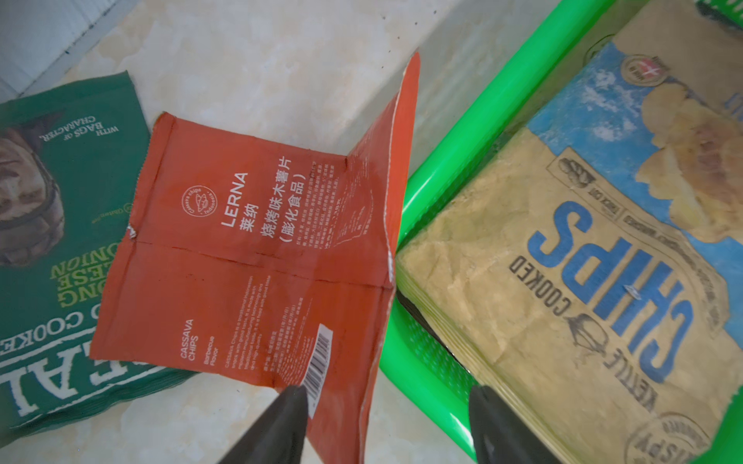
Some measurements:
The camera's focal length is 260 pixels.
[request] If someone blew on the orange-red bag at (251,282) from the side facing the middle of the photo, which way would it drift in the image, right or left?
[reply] Left.
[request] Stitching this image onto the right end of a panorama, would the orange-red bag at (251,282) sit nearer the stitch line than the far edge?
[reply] Yes.
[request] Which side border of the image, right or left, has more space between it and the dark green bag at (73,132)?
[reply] Right.
